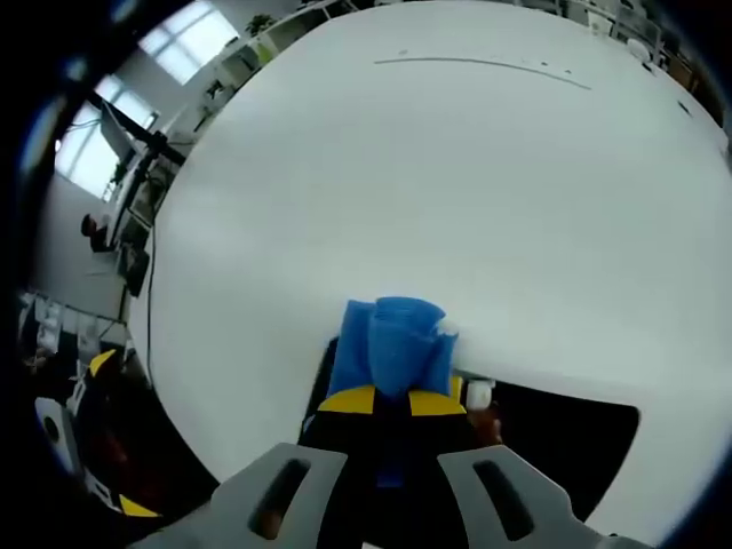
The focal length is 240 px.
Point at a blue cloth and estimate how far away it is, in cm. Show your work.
Location: (392, 349)
Edge pixels: (390, 397), (394, 297)
Span in the image = √((394 − 390)² + (397 − 297)²) = 100 px
Actual span ≈ 4.6 cm
Depth = focal length × actual span ÷ span in the image = 240 × 4.6 ÷ 100 = 11.0 cm
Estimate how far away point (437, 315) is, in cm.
10.8
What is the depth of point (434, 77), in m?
0.20
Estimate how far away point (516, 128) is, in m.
0.15
